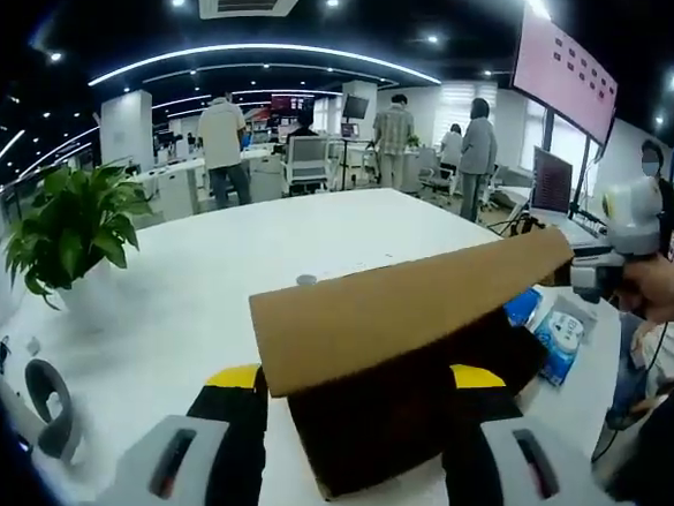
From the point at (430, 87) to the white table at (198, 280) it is 6.31m.
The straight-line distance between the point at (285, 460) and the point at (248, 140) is 5.90m.
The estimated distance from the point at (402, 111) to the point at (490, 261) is 3.54m.
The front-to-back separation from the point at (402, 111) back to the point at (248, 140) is 2.02m.
